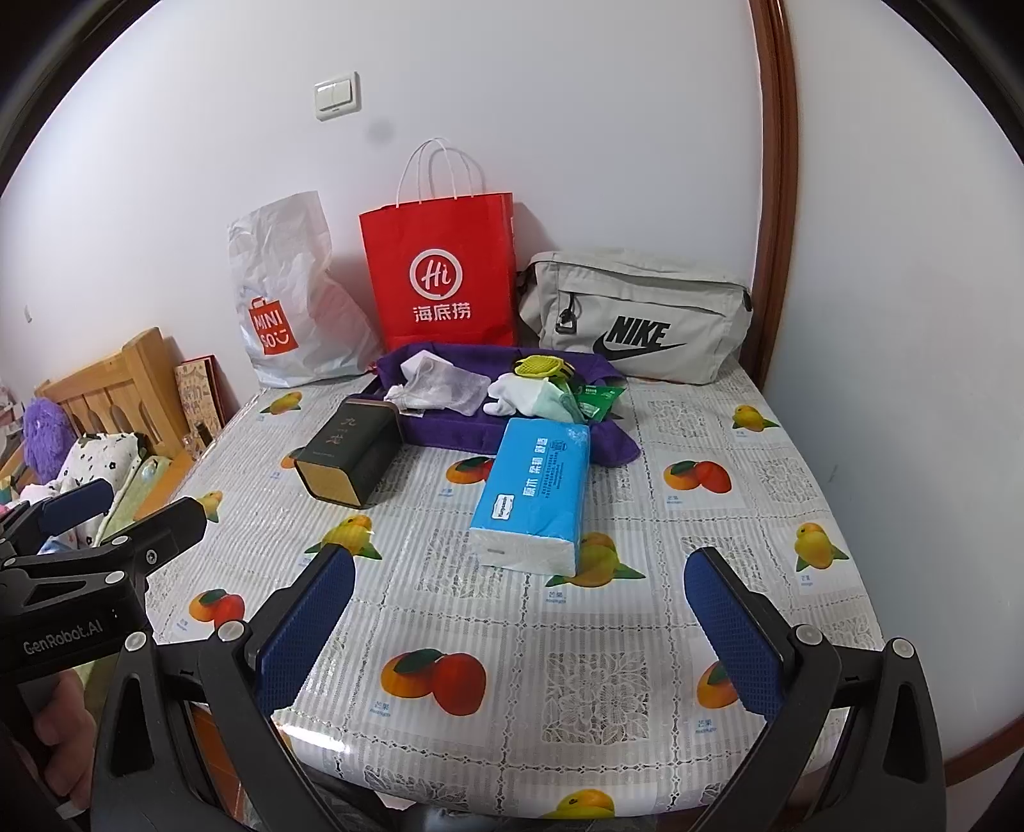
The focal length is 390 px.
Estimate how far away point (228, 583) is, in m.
0.314
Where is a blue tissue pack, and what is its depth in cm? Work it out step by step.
Pixel: (534, 493)
Opposite edges: (483, 488), (583, 500)
Span in the image = √((583 − 483)² + (500 − 488)²) = 101 px
Actual span ≈ 8.9 cm
Distance from the camera = focal length × actual span / span in the image = 390 × 8.9 / 101 = 34.4 cm
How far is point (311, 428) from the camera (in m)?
0.531
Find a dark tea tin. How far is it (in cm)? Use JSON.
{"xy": [352, 451], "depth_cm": 38.9}
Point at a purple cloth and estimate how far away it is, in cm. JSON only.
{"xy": [447, 425], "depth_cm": 46.5}
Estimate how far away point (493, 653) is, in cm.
27.8
